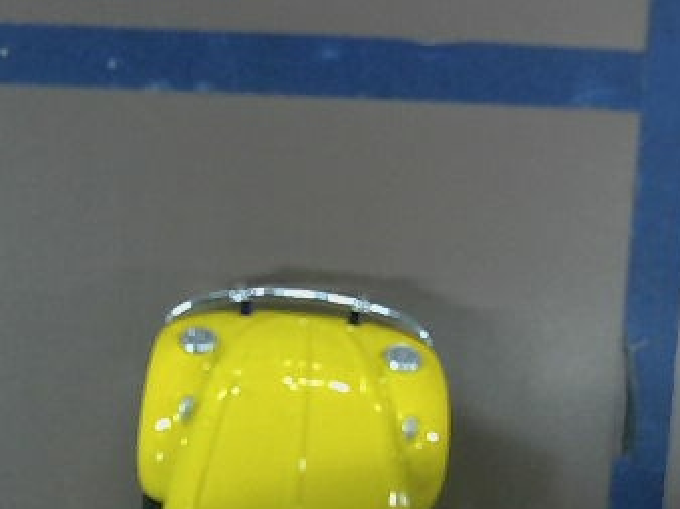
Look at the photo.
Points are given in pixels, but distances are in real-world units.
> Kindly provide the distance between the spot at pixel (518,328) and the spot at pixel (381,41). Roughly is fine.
Around 6 centimetres.
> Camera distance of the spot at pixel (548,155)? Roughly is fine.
Around 17 centimetres.
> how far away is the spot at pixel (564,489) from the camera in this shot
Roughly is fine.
Around 17 centimetres.
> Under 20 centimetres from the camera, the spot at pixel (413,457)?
Yes.
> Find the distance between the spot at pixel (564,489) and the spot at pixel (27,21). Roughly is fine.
Around 12 centimetres.
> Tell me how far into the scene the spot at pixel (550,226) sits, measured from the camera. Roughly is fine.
Around 17 centimetres.
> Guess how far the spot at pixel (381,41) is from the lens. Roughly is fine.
Around 16 centimetres.
